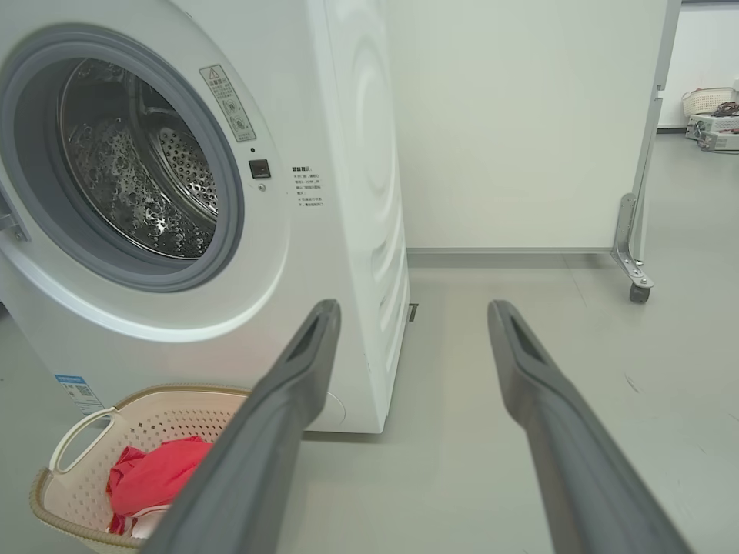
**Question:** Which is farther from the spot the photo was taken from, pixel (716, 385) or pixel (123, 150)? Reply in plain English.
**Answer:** Of pixel (716, 385) and pixel (123, 150), the more remote from the camera is pixel (123, 150).

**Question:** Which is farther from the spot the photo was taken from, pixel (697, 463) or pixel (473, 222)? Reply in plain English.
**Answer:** Of pixel (697, 463) and pixel (473, 222), the more remote from the camera is pixel (473, 222).

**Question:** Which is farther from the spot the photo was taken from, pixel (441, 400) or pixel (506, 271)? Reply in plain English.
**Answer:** Of pixel (441, 400) and pixel (506, 271), the more remote from the camera is pixel (506, 271).

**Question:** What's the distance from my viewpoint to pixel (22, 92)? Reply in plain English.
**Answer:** From where the picture was taken, pixel (22, 92) is about 48.6 cm away.

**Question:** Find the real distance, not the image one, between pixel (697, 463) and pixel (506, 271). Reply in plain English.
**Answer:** The 3D distance between pixel (697, 463) and pixel (506, 271) comes to 72.3 cm.

